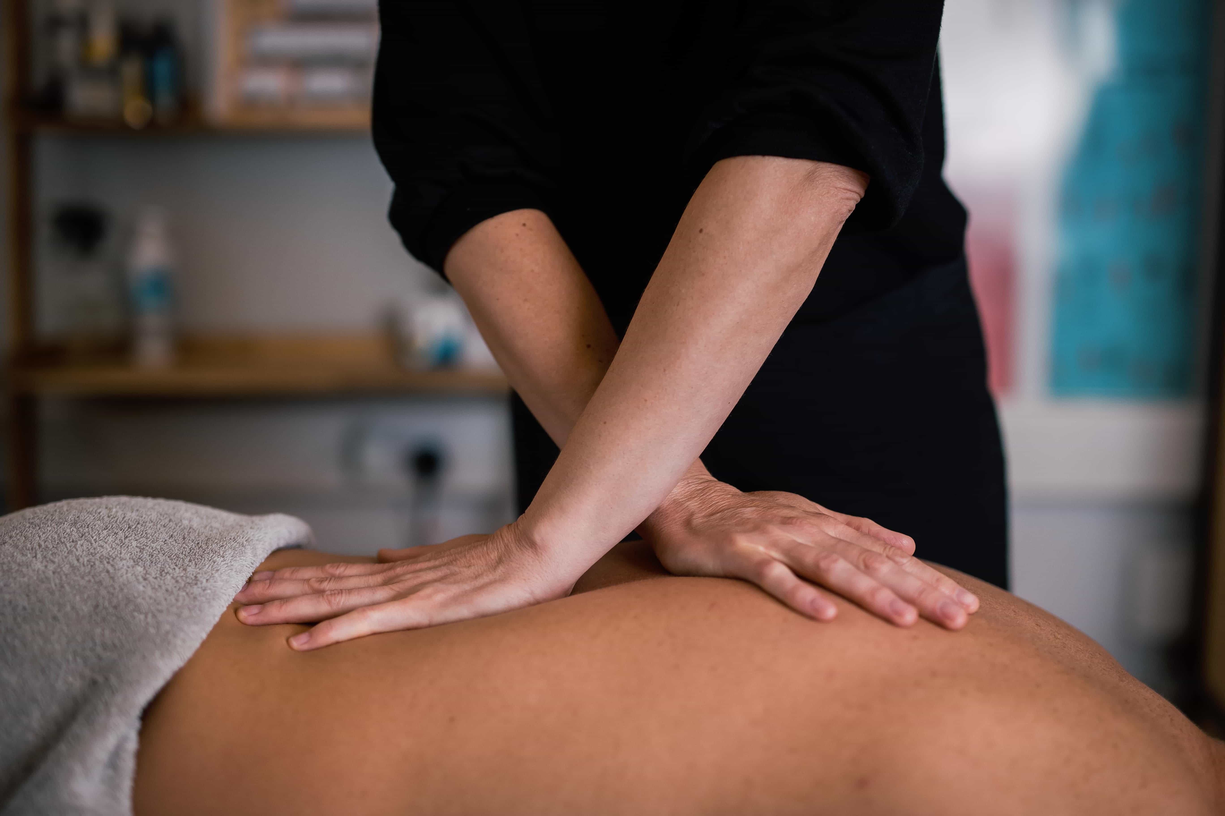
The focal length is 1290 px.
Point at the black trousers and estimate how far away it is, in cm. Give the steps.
Pixel: (867, 422)
Endpoints: (515, 422), (996, 426)
Span in the image = sqrt((996 - 515)^2 + (426 - 422)^2) = 481 px
Real span: about 35.4 cm
Distance = focal length * real span / span in the image = 1290 * 35.4 / 481 = 94.9 cm
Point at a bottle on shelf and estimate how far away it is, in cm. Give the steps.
Pixel: (151, 291)
Endpoints: (150, 207), (153, 367)
Span in the image = sqrt((153 - 150)^2 + (367 - 207)^2) = 160 px
Real span: about 21.4 cm
Distance = focal length * real span / span in the image = 1290 * 21.4 / 160 = 172.5 cm
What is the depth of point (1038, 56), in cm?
166.9
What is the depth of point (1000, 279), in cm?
172.2
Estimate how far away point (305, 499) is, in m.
1.880
